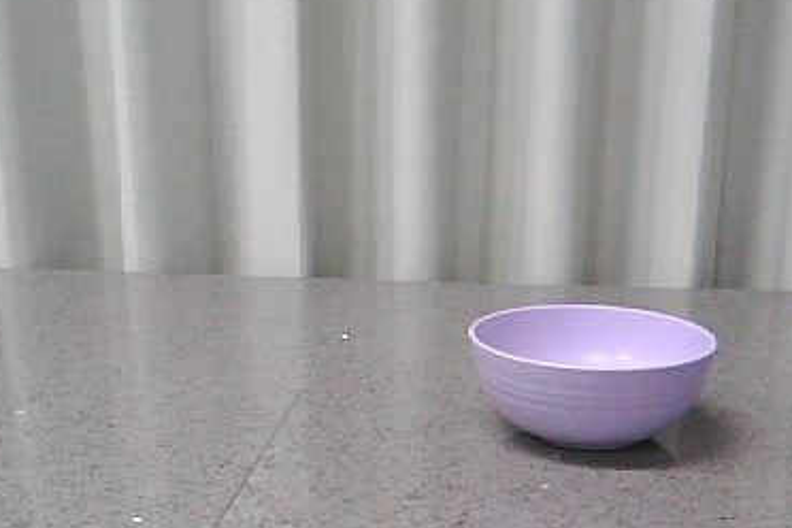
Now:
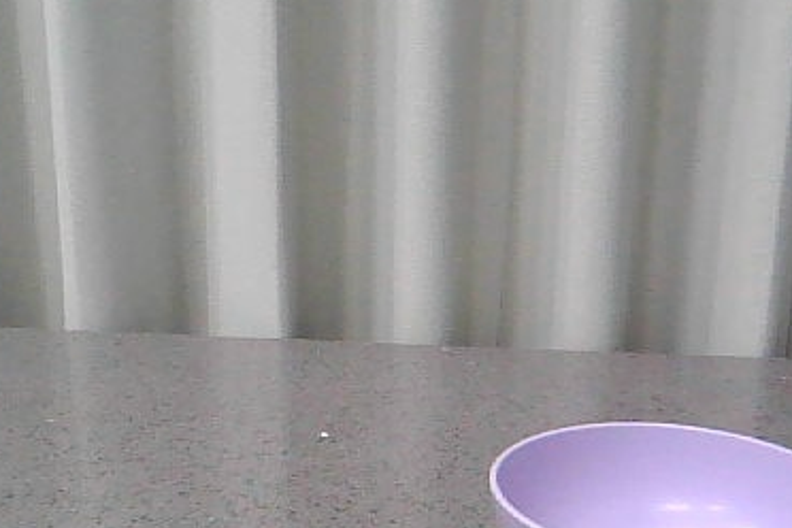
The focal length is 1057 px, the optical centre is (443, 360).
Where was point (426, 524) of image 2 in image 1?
[424, 386]
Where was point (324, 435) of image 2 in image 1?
[343, 338]
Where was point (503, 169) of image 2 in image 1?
[481, 139]
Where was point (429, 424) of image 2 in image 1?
[424, 331]
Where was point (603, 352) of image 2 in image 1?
[563, 285]
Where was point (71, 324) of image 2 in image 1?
[129, 267]
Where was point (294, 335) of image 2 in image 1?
[312, 274]
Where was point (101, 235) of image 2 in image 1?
[154, 195]
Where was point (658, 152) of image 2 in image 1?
[606, 124]
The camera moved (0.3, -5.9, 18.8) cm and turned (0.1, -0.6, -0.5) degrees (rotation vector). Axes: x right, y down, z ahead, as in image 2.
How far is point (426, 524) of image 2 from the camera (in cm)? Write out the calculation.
Match in image 1: (424, 386)
Lens distortion: small
Without the rotation = (424, 386) rotated by (-0.1, 0.6, 0.5) degrees = (435, 388)
Disparity in y = 388 − 524 = -136 px
Pixels from centre = 388 − 360 = 28 px
Depth = (focal length × move down − pixels from centre × move ahead) / disparity = (1057 × (-5.9) − 28 × 18.8) / (-136) = (-6236.3 − 526.4) / (-136) = -6762.7 / (-136) = 49.7 cm
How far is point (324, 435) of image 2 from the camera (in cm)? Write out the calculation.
Match in image 1: (343, 338)
Lens distortion: small
Without the rotation = (343, 338) rotated by (-0.1, 0.6, 0.5) degrees = (354, 339)
Disparity in y = 339 − 435 = -96 px
Pixels from centre = 339 − 360 = -21 px
Depth = (focal length × move down − pixels from centre × move ahead) / disparity = (1057 × (-5.9) − (-21) × 18.8) / (-96) = (-6236.3 − (-394.8)) / (-96) = -5841.5 / (-96) = 60.8 cm
